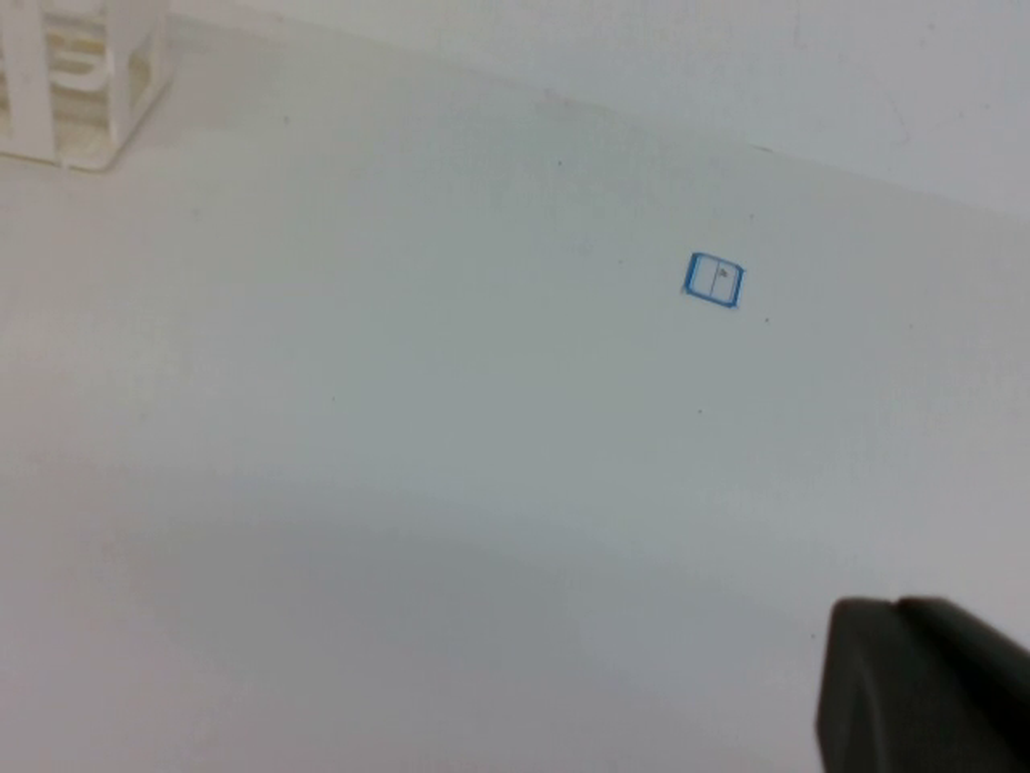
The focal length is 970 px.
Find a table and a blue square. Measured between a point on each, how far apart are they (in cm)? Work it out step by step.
Table: pixel (404, 485), depth ≈ 27.8 cm
Blue square: pixel (712, 279), depth ≈ 38.8 cm
Gap across the image ≈ 13.3 cm
Depth gap = 38.8 − 27.8 = 11.0 cm
Straight-line distance = √(gap across the image² + depth gap²) = √(13.3² + 11.0²) = 17.3 cm
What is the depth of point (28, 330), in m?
0.29
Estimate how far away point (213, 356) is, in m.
0.30
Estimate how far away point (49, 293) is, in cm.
30.0
